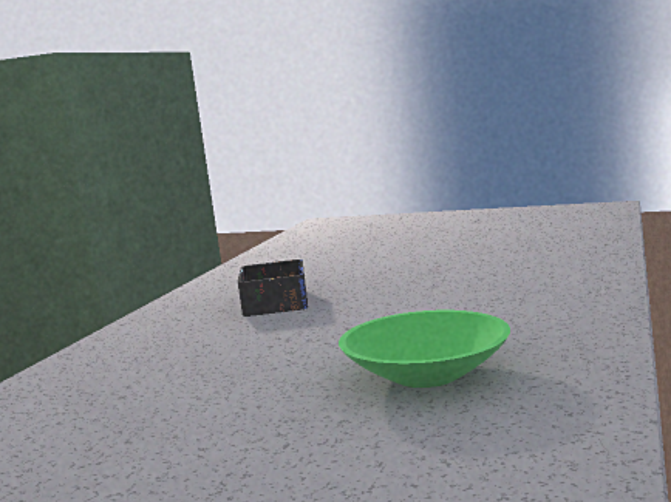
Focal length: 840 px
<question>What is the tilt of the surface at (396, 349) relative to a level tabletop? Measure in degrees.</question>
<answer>36°</answer>
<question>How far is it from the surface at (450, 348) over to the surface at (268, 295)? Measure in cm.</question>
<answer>24.1 centimetres</answer>
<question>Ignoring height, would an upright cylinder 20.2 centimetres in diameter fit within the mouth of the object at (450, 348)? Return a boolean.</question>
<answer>False</answer>
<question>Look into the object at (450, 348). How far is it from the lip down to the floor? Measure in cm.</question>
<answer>2.7 centimetres</answer>
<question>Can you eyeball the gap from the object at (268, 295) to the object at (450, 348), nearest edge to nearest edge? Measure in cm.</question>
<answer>17.8 centimetres</answer>
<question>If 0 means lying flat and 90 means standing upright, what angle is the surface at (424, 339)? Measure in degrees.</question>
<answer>38°</answer>
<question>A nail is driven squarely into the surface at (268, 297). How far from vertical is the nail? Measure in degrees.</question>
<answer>90°</answer>
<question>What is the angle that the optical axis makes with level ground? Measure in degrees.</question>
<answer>11°</answer>
